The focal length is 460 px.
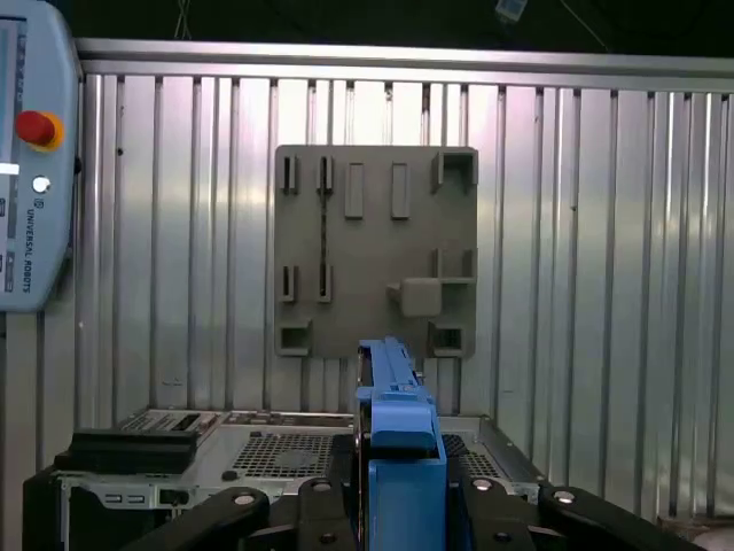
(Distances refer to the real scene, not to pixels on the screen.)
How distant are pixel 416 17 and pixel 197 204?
109.1cm

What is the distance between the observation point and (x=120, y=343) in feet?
1.563

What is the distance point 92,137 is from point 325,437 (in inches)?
15.34

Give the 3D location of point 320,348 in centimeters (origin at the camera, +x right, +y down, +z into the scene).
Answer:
(-4.5, 7.0, 47.1)

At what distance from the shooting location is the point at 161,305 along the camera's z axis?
0.476m

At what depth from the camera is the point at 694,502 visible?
0.484 meters

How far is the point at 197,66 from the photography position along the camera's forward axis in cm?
47.1

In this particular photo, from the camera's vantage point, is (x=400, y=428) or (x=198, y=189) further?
(x=198, y=189)

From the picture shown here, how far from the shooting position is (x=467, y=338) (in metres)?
0.468

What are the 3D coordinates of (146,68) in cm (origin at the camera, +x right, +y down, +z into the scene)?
(-22.7, -22.1, 47.0)

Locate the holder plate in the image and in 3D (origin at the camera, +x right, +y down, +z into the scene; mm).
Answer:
(377,253), at (14, -28, 468)

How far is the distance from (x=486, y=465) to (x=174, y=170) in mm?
417

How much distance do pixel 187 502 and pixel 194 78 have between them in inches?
15.87

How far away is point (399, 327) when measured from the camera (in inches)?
18.59

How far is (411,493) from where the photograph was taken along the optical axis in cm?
12.2

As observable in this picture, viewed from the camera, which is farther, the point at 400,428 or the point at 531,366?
the point at 531,366

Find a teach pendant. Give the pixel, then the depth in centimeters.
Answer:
(28, 150), 43.3 centimeters

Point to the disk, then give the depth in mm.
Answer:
(395, 419), 129 mm

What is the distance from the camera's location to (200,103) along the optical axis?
18.69 inches
